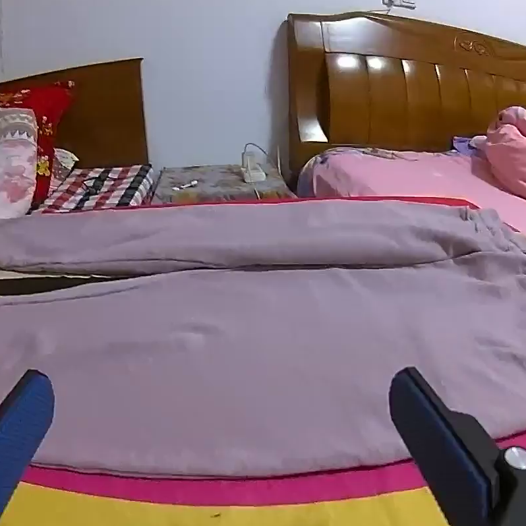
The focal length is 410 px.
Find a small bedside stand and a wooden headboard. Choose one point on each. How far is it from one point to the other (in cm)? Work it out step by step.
Small bedside stand: at (215, 182), depth ≈ 151.1 cm
Wooden headboard: at (380, 80), depth ≈ 147.3 cm
Gap in the image plane ≈ 80.7 cm
Depth gap = 151.1 - 147.3 = 3.8 cm
Distance = sqrt(gap in the image plane^2 + depth gap^2) = sqrt(80.7^2 + 3.8^2) = 80.8 cm
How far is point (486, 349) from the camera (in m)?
0.285
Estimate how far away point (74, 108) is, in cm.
155.9
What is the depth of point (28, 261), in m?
0.464
